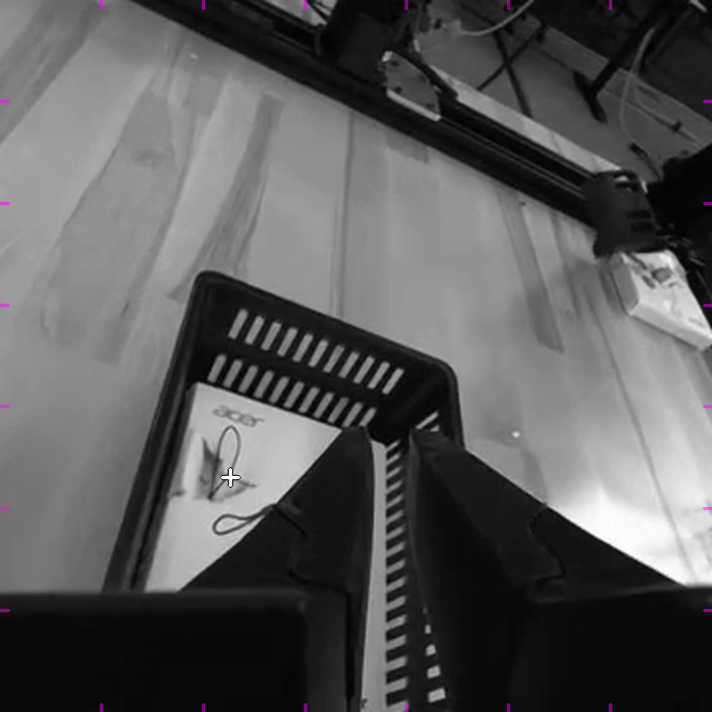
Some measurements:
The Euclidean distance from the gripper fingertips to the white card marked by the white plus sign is 13.3 cm.
